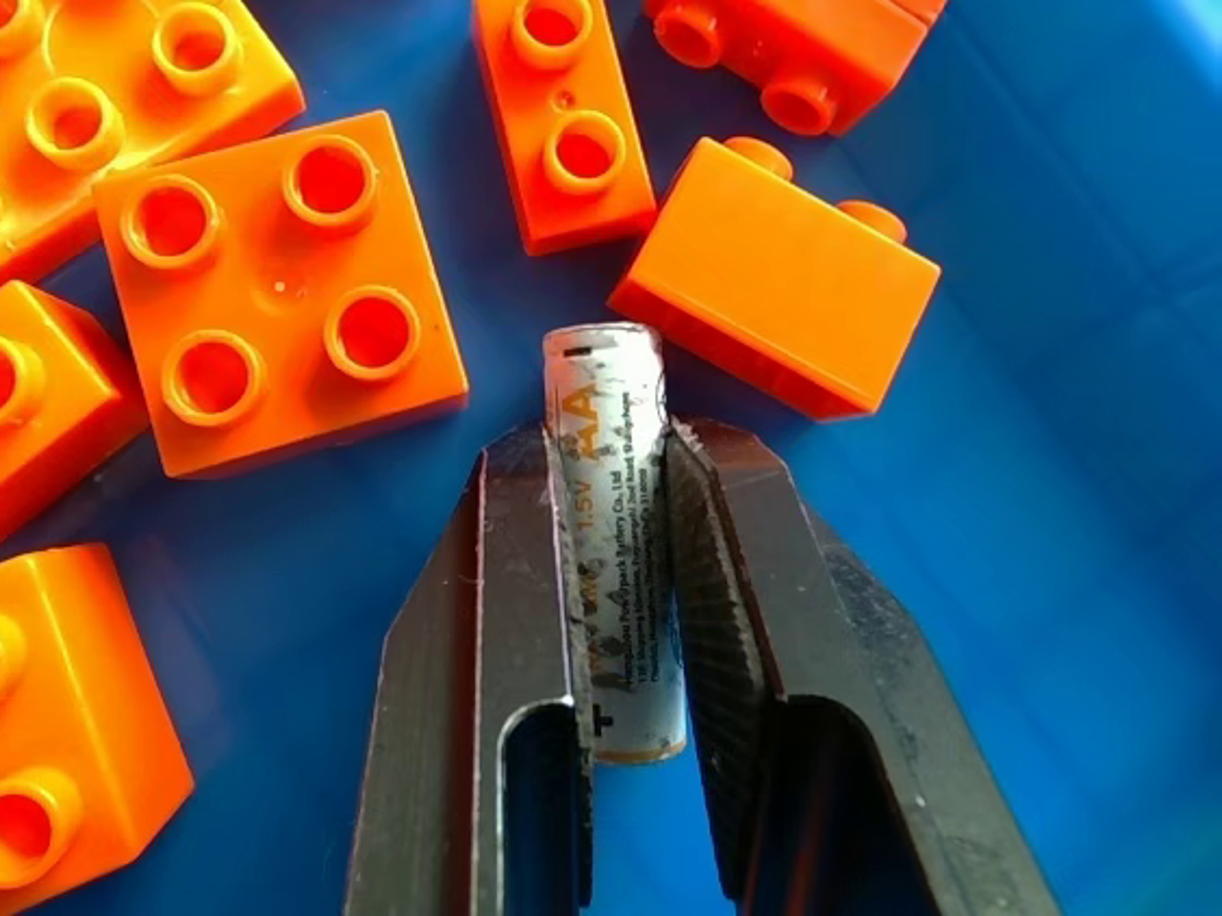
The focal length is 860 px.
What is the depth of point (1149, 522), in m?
0.107
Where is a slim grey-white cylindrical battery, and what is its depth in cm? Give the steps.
Pixel: (606, 406)
Endpoints: (601, 324), (628, 762)
Apparent size = √((628 - 601)² + (762 - 324)²) = 439 px
True size ≈ 4.6 cm
Depth = focal length × true size / apparent size = 860 × 4.6 / 439 = 9.0 cm
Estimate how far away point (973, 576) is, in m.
0.106
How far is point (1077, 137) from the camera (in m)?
0.108
